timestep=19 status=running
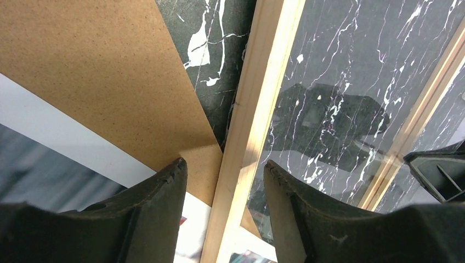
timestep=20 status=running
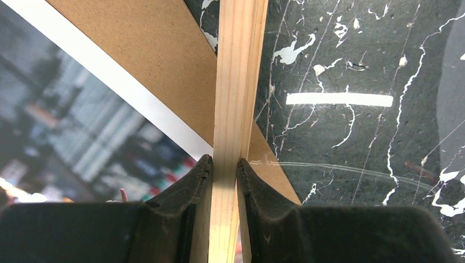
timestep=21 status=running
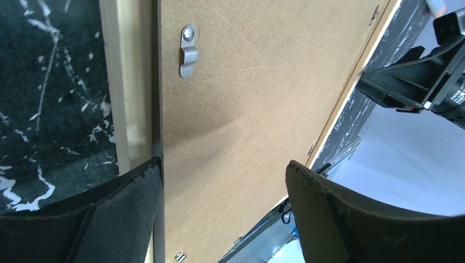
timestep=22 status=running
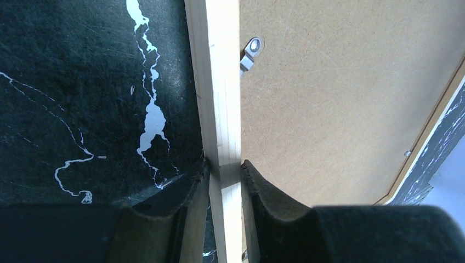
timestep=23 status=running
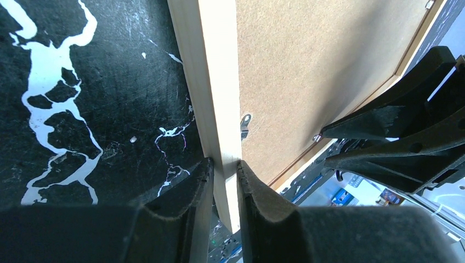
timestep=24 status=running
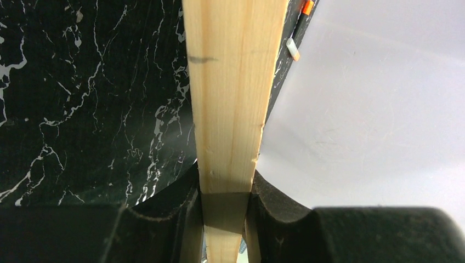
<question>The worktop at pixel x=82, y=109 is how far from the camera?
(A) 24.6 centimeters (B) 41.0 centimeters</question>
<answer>A</answer>
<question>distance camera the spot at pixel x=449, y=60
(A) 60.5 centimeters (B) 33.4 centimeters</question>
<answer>A</answer>
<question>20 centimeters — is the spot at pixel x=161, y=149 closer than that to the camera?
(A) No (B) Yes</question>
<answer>A</answer>
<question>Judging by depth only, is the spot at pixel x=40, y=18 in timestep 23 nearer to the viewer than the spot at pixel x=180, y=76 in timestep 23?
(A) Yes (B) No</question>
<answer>A</answer>
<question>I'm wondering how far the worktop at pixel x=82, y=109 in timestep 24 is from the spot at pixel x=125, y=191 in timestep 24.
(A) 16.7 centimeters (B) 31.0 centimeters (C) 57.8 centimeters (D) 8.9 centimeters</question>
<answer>A</answer>
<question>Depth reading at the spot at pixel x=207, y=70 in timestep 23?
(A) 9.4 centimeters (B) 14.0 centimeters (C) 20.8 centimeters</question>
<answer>A</answer>
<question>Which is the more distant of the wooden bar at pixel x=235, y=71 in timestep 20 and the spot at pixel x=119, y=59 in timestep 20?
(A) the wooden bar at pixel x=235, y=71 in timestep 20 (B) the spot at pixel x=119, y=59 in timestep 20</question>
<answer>B</answer>
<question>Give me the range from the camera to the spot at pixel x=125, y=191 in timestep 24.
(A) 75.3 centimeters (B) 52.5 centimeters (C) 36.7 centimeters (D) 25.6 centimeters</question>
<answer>C</answer>
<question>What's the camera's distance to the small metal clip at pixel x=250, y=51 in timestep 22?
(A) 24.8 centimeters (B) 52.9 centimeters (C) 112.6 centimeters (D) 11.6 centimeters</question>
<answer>D</answer>
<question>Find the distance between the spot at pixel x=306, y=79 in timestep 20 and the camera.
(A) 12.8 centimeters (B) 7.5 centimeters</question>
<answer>A</answer>
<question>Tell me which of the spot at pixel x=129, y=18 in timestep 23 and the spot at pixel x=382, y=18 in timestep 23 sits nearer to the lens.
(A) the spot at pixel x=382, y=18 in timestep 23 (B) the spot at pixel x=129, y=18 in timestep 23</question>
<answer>B</answer>
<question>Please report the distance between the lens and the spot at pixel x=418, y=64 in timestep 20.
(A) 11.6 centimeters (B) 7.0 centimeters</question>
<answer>A</answer>
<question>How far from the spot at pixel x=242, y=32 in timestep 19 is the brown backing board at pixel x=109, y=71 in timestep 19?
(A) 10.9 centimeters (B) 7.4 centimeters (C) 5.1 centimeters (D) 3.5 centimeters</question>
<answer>B</answer>
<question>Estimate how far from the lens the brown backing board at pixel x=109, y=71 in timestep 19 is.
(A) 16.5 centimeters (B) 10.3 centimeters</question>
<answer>B</answer>
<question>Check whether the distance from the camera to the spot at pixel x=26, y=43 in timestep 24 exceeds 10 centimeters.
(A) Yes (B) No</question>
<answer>A</answer>
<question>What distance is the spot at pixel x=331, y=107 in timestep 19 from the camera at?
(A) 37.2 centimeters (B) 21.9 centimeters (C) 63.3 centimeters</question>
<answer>B</answer>
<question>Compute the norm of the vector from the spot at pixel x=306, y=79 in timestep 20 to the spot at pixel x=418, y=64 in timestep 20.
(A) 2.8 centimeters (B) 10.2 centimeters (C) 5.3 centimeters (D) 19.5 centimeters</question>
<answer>C</answer>
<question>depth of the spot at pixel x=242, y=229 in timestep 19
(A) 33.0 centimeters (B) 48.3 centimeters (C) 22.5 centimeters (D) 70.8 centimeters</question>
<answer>C</answer>
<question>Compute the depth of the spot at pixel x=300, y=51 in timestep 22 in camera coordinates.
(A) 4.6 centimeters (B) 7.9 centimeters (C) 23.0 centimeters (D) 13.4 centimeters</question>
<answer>D</answer>
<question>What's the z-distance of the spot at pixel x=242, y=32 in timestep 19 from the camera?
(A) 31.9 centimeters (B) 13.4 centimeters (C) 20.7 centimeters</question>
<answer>B</answer>
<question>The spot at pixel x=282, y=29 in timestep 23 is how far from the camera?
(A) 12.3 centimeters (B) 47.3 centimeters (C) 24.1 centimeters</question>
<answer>A</answer>
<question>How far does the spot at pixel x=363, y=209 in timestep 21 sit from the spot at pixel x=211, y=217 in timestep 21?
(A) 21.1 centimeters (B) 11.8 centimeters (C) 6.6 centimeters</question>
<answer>A</answer>
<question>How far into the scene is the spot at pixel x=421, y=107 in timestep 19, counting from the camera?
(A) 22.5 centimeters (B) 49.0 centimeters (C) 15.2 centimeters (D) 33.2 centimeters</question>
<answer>D</answer>
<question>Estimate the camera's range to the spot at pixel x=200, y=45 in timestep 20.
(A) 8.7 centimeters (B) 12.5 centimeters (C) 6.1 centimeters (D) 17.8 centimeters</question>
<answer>B</answer>
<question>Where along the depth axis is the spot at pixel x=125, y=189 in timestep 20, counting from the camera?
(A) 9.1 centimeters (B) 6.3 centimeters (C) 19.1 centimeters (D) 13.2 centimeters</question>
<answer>C</answer>
